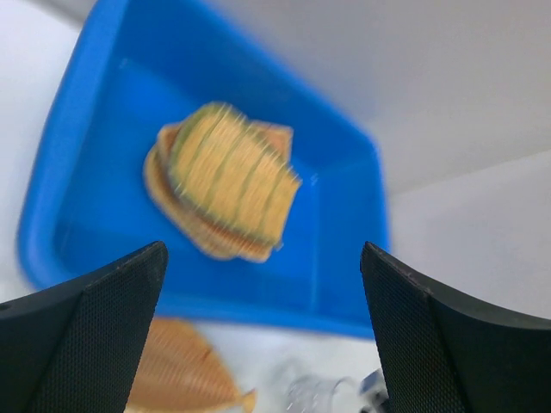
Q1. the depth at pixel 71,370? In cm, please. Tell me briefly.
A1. Pixel 71,370 appears at a camera distance of 8.0 cm.

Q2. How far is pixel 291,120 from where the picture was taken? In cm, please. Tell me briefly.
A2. Pixel 291,120 is at a depth of 58.0 cm.

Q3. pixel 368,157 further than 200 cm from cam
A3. no

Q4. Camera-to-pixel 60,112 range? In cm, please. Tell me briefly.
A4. Judging by eye, pixel 60,112 is 26.1 cm from the camera.

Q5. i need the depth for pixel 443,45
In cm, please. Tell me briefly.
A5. The picture puts pixel 443,45 at a depth of 46.7 cm.

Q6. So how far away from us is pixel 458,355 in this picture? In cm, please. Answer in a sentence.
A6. From where the picture was taken, pixel 458,355 is about 6.8 cm away.

